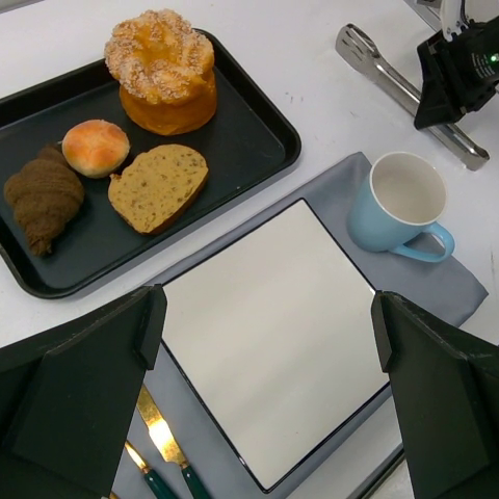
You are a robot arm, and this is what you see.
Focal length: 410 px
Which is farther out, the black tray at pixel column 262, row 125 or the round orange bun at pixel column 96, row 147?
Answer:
The black tray.
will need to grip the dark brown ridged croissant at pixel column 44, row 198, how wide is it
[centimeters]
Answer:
7.3 centimeters.
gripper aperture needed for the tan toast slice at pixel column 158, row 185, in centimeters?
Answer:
11.0 centimeters.
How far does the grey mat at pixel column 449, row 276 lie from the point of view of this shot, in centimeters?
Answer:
47.8 centimeters.
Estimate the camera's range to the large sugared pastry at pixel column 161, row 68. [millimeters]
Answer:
435 millimeters.
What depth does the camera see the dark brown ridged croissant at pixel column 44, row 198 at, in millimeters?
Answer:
390 millimeters.
